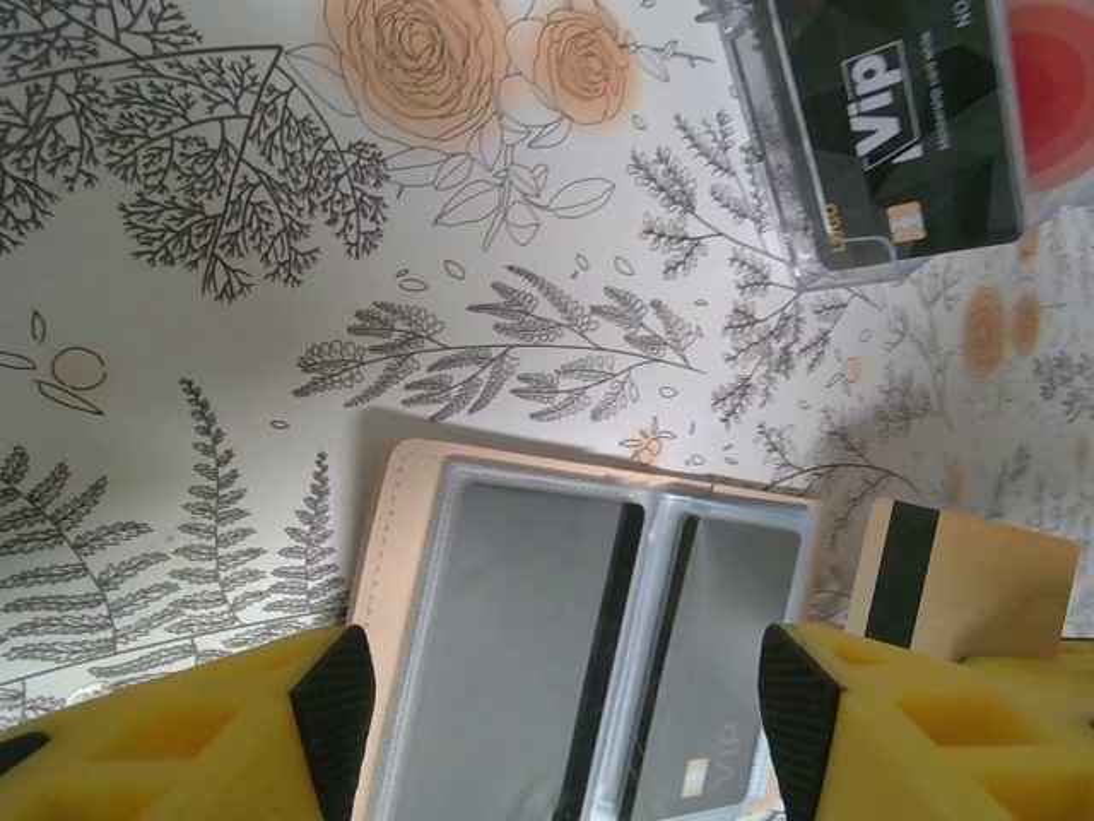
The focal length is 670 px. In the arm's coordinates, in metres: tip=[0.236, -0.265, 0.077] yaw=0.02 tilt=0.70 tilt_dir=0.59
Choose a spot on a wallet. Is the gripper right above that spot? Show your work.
Wallet: pixel (390, 584)
Spot straight below the gripper: (406, 555)
Gap right in the picture ≈ -0.004 m
Gap up in the picture ≈ -0.005 m
Picture right, in the arm's axes = (cos(yaw), sin(yaw)) = (cos(0.02), sin(0.02)) = (1.000, 0.020)
Picture up, in the arm's axes = (-sin(yaw), cos(yaw)) = (-0.020, 1.000)
Move = gap right × picture right + gap up × picture up = -0.004 × (1.000, 0.020) + (-0.005) × (-0.020, 1.000) = (-0.004, -0.005) m
New position = tip + move = (0.236, -0.265) + (-0.004, -0.005) = (0.232, -0.270) m
Length of the move = √((-0.004)² + (-0.005)²) = 0.006 m
Lined up (within 0.02 m)? 0.006 < 0.02, so yes
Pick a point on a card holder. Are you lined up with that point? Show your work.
Card holder: pixel (838, 267)
Spot straight below the gripper: (406, 555)
Gap right in the picture ≈ 0.143 m
Gap up in the picture ≈ 0.067 m
Picture right, in the arm's axes = (cos(yaw), sin(yaw)) = (cos(0.02), sin(0.02)) = (1.000, 0.020)
Picture up, in the arm's axes = (-sin(yaw), cos(yaw)) = (-0.020, 1.000)
Move = gap right × picture right + gap up × picture up = 0.143 × (1.000, 0.020) + 0.067 × (-0.020, 1.000) = (0.142, 0.070) m
New position = tip + move = (0.236, -0.265) + (0.142, 0.070) = (0.378, -0.195) m
Length of the move = √(0.142² + 0.070²) = 0.158 m
Lined up (within 0.02 m)? 0.158 ≥ 0.02, so no
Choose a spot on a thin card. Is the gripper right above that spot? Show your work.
Thin card: pixel (992, 584)
Spot straight below the gripper: (406, 555)
Gap right in the picture ≈ 0.156 m
Gap up in the picture ≈ -0.027 m
Picture right, in the arm's axes = (cos(yaw), sin(yaw)) = (cos(0.02), sin(0.02)) = (1.000, 0.020)
Picture up, in the arm's axes = (-sin(yaw), cos(yaw)) = (-0.020, 1.000)
Move = gap right × picture right + gap up × picture up = 0.156 × (1.000, 0.020) + (-0.027) × (-0.020, 1.000) = (0.157, -0.024) m
New position = tip + move = (0.236, -0.265) + (0.157, -0.024) = (0.393, -0.289) m
Length of the move = √(0.157² + (-0.024)²) = 0.159 m
Lined up (within 0.02 m)? 0.159 ≥ 0.02, so no
